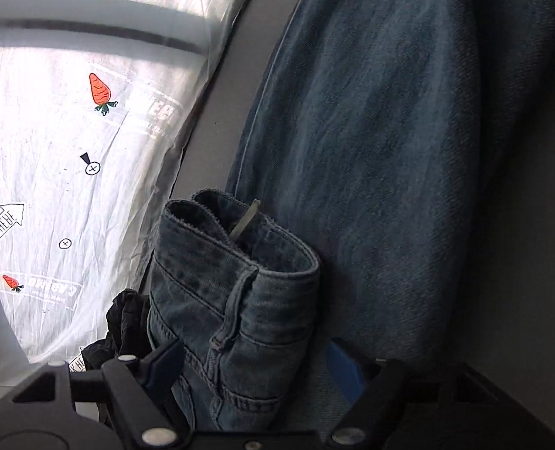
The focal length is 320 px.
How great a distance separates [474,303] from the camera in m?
0.119

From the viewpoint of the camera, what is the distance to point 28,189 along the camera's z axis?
433mm

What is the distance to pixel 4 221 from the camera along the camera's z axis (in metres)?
0.438

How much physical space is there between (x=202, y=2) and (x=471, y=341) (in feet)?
1.524

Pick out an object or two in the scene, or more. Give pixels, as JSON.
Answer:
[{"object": "bunched waistband", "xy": [232, 291]}]

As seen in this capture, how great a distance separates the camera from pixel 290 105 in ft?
0.728

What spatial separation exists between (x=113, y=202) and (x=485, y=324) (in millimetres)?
597

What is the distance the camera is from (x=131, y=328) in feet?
1.469

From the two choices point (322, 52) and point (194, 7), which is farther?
point (194, 7)

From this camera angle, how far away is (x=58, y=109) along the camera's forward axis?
379 millimetres

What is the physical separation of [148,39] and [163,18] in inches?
1.43

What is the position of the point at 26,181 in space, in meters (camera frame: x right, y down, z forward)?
(-0.411, -0.087, 0.421)

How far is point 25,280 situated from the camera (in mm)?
550

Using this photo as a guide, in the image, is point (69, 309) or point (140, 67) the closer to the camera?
point (140, 67)

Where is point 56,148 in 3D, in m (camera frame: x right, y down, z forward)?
(-0.342, -0.133, 0.419)

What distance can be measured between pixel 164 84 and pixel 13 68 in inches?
9.12

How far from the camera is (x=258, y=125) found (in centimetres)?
24.1

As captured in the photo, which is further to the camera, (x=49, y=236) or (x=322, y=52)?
(x=49, y=236)
